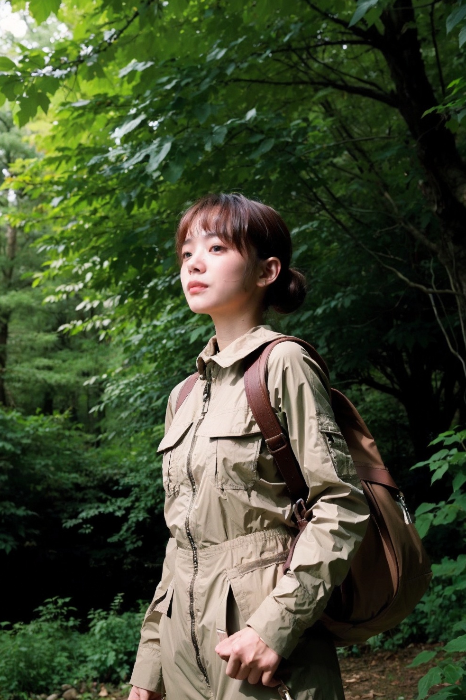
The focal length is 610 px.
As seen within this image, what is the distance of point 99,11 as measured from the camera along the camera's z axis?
3.24 metres

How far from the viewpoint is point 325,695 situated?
1191 mm

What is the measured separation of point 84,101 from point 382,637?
16.6 feet

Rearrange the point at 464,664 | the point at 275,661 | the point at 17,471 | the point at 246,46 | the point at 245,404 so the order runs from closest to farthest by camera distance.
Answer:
the point at 275,661 → the point at 245,404 → the point at 464,664 → the point at 246,46 → the point at 17,471

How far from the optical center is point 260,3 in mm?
3323

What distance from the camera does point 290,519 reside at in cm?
127

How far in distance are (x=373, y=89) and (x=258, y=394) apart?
143 inches

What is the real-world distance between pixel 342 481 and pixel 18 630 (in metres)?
6.51

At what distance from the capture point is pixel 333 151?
4798 mm

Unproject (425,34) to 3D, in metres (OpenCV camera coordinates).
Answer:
(1.32, -2.16, 4.18)

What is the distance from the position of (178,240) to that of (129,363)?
5276mm

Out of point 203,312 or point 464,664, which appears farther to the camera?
point 464,664

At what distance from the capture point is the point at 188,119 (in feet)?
11.3

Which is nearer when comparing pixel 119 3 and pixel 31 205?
pixel 119 3

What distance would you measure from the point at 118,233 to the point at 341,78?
1.90 metres

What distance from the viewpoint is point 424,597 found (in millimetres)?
4493

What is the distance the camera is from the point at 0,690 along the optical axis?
511cm

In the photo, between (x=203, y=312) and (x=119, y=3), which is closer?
(x=203, y=312)

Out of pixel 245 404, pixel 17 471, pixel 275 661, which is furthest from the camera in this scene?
pixel 17 471

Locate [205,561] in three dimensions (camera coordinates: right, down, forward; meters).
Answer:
(-0.06, 0.45, 1.31)

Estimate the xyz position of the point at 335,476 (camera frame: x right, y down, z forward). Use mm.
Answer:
(195, 241, 1162)

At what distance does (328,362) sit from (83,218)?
97.5 inches

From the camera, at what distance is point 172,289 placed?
4647mm
